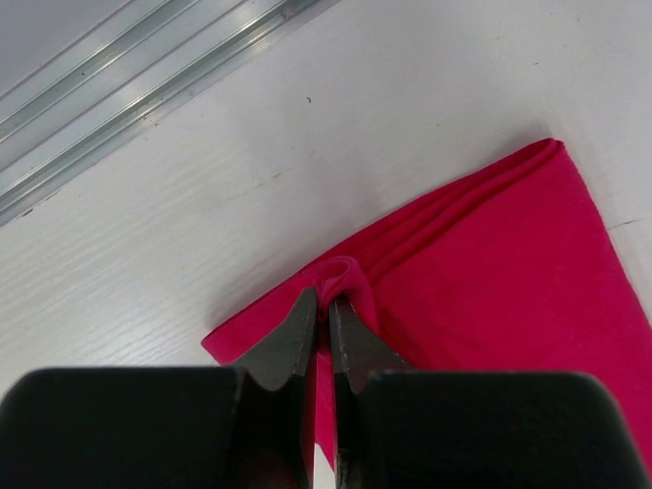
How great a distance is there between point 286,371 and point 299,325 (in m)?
0.030

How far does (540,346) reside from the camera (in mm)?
199

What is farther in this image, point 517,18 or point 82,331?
point 82,331

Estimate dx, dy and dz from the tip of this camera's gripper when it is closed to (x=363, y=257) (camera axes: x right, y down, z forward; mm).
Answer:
(18, -14, 44)

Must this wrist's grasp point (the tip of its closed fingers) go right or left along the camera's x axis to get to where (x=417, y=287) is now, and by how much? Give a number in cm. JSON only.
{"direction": "right", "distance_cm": 4.5}

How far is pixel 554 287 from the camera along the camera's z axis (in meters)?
0.191

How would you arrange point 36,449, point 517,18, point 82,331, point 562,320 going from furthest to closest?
1. point 82,331
2. point 562,320
3. point 517,18
4. point 36,449

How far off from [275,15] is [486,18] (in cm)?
9.1

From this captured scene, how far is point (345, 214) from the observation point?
193 mm

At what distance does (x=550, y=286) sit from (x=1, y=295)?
288 mm

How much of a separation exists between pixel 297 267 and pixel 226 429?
17.1cm

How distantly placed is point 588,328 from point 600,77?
11.6 cm

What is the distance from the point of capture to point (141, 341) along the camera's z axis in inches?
8.66

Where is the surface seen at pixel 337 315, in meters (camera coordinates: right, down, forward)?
(0.002, 0.018, 0.111)

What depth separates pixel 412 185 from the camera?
0.188 meters

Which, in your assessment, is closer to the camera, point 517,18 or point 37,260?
point 517,18

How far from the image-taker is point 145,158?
19.1 cm

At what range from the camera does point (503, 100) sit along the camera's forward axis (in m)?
0.176

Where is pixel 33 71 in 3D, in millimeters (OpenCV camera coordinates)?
(-144, -87, 193)

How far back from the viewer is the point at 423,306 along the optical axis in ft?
0.650

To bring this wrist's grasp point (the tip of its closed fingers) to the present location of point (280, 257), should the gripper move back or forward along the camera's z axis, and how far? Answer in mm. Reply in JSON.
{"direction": "forward", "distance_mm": 52}

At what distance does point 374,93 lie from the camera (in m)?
0.177

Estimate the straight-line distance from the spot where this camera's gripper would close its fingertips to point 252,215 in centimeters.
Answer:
6.8

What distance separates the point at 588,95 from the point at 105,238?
239mm

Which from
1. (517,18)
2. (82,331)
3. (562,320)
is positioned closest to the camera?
(517,18)

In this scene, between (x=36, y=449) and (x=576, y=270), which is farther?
(x=576, y=270)

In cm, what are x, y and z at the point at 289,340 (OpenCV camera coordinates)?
(-0.9, 2.1, 9.4)
